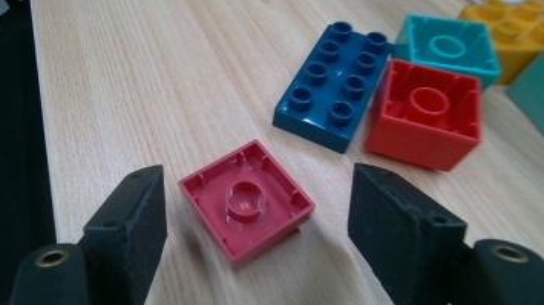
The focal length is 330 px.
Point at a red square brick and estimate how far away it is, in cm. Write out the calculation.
Position in the image: (426, 115)
Edges: (417, 164), (439, 70)
Apparent size = √((439 - 417)² + (164 - 70)²) = 97 px
Actual size ≈ 3.6 cm
Distance = focal length × actual size / apparent size = 330 × 3.6 / 97 = 12.2 cm
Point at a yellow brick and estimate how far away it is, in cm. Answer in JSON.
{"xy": [512, 25], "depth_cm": 14.1}
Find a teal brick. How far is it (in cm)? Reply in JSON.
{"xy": [446, 49], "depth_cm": 13.7}
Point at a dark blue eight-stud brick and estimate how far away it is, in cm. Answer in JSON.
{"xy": [331, 86], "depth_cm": 13.7}
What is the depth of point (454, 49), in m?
0.135
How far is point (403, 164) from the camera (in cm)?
12.8
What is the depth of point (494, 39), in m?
0.140
